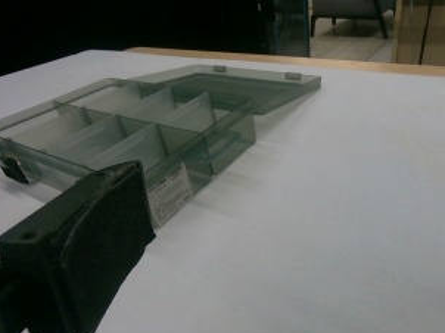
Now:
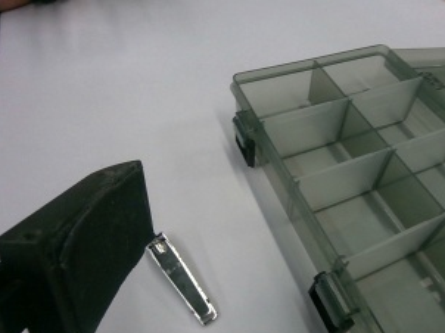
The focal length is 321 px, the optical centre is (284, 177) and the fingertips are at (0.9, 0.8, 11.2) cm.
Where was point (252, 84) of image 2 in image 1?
[6, 130]
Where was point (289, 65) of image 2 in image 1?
[31, 110]
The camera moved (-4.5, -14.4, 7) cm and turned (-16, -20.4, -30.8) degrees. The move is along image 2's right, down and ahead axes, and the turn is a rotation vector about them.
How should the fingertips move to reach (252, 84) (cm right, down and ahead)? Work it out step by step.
Match in image 1: (6, 130)
Lens distortion: small
Corrected for the turn = (6, 130) rotated by (16, 20.4, 30.8) degrees = (216, -49)
Disparity in y = -49 - 84 = -133 px
Pixels from centre = -49 - 177 = -226 px
Depth = (focal length × move down - pixels from centre × move ahead) / disparity = (321 × (-14.4) - (-226) × 7) / (-133) = (-4622.4 - (-1582)) / (-133) = -3040.4 / (-133) = 22.9 cm
Right of the camera = (x - centre x) × depth / focal length = (252 - 284) × 22.9 / 321 = -2.3 cm
Down from the camera = (y - centre y) × depth / focal length = (84 - 177) × 22.9 / 321 = -6.6 cm
From the fingertips = (right, down, depth) - fingertips = (-2.3, -6.6, 22.9) - (0.9, 0.8, 11.2) = (-3.2, -7.4, 11.7) cm
Between the fingers? no
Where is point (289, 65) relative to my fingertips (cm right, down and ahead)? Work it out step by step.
Match in image 1: (31, 110)
Lens distortion: small
Corrected for the turn = (31, 110) rotated by (16, 20.4, 30.8) degrees = (241, -61)
Disparity in y = -61 - 65 = -126 px
Pixels from centre = -61 - 177 = -238 px
Depth = (focal length × move down - pixels from centre × move ahead) / disparity = (321 × (-14.4) - (-238) × 7) / (-126) = (-4622.4 - (-1666)) / (-126) = -2956.4 / (-126) = 23.5 cm
Right of the camera = (x - centre x) × depth / focal length = (289 - 284) × 23.5 / 321 = 0.4 cm
Down from the camera = (y - centre y) × depth / focal length = (65 - 177) × 23.5 / 321 = -8.2 cm
From the fingertips = (right, down, depth) - fingertips = (0.4, -8.2, 23.5) - (0.9, 0.8, 11.2) = (-0.5, -9.0, 12.3) cm
Between the fingers? no
